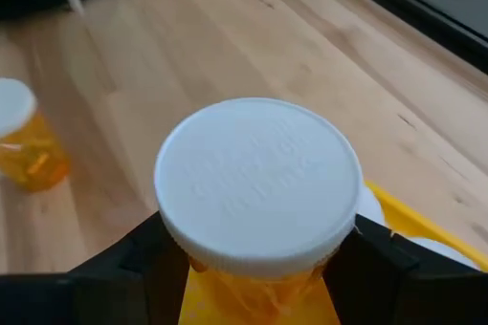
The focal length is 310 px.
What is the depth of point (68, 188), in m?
0.21
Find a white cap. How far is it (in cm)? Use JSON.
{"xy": [259, 176], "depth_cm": 6.6}
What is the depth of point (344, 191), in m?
0.06
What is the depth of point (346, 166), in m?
0.07
